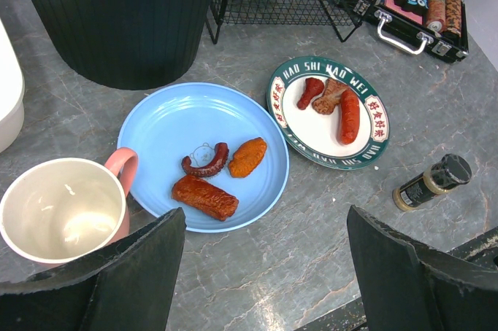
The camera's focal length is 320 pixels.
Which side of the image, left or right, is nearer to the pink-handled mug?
left

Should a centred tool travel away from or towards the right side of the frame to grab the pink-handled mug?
away from

